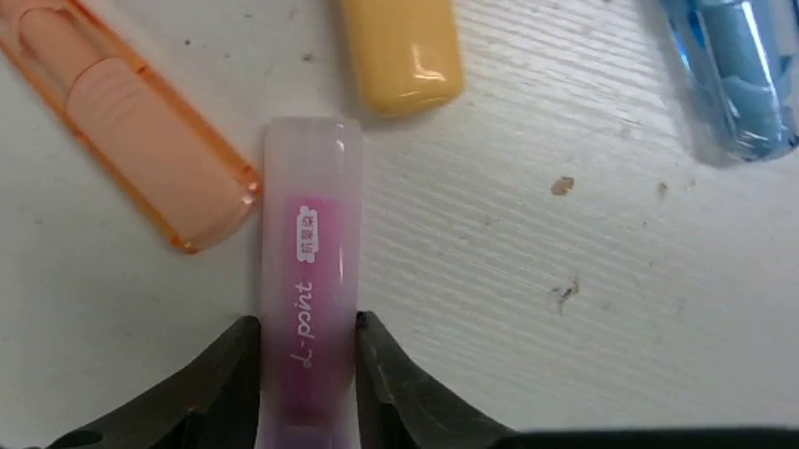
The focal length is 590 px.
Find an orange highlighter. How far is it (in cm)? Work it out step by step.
Position in the image: (164, 152)
Edges: (73, 131), (145, 62)
Apparent size = √((145 − 73)² + (131 − 62)²) = 100 px
Actual size ≈ 2.4 cm
Distance = focal length × actual size ÷ apparent size = 590 × 2.4 ÷ 100 = 14.2 cm
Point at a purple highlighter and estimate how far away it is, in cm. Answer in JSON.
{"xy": [312, 152], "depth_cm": 13.5}
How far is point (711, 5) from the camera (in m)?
0.127
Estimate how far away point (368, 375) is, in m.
0.105
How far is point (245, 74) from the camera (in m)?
0.143
